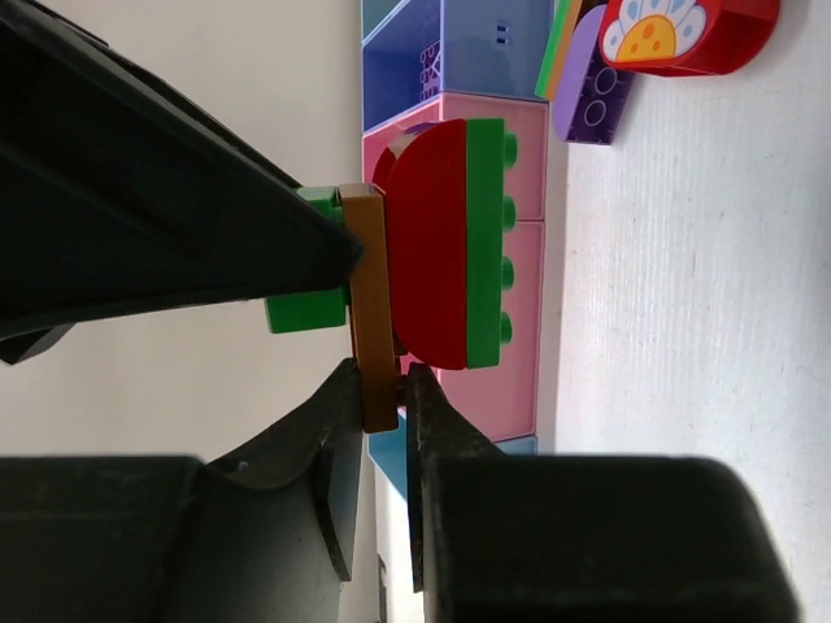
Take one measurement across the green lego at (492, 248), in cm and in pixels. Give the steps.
Real size ≈ 6.1 cm
Endpoints: (492, 120), (492, 366)
Size in the image = 366 - 120 = 246 px
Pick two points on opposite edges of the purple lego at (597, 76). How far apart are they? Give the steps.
Real size ≈ 3.5 cm
Endpoints: (565, 67), (629, 86)
Size in the image = √((629 - 565)² + (86 - 67)²) = 67 px
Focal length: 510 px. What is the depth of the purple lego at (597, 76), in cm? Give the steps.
Distance from the camera = focal length × real size / size in the image = 510 × 3.5 / 67 = 26.6 cm
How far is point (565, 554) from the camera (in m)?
0.030
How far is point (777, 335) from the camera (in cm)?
20.3
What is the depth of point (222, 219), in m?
0.108
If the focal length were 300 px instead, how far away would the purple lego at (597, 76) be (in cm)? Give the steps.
Distance from the camera = focal length × real size / size in the image = 300 × 3.5 / 67 = 15.7 cm
